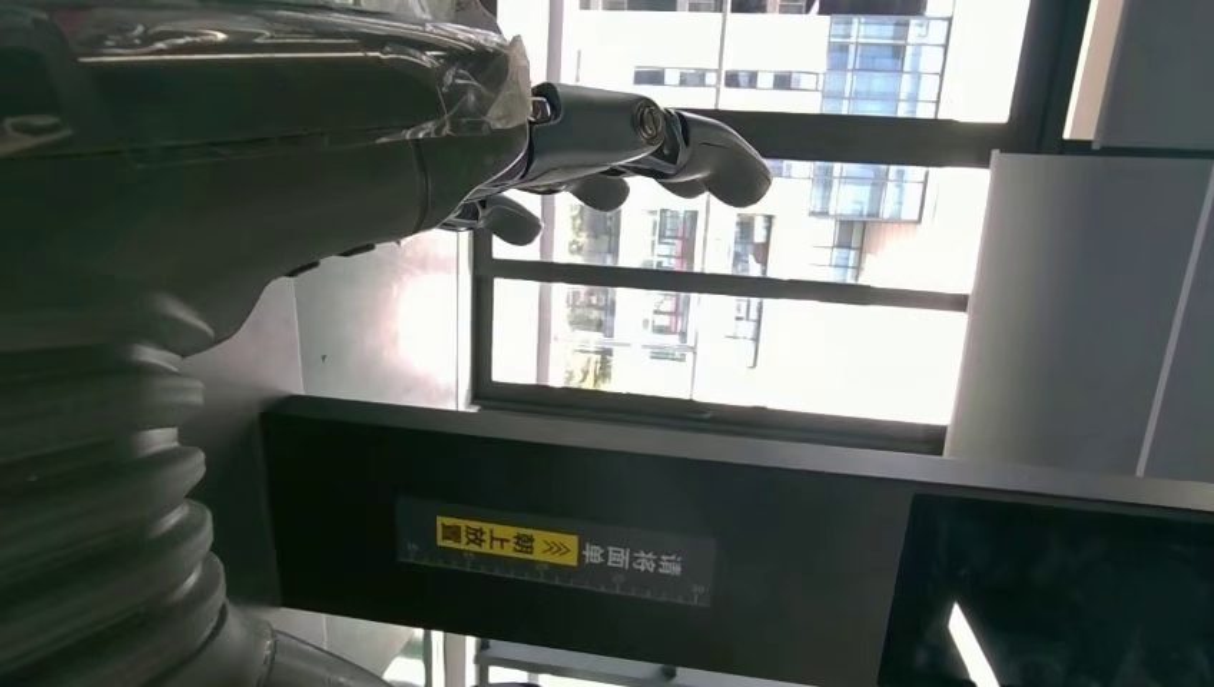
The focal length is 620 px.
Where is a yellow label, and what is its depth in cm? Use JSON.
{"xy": [483, 537], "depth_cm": 34.8}
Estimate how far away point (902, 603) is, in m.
0.317
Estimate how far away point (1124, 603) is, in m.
0.300
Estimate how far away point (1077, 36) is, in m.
1.603
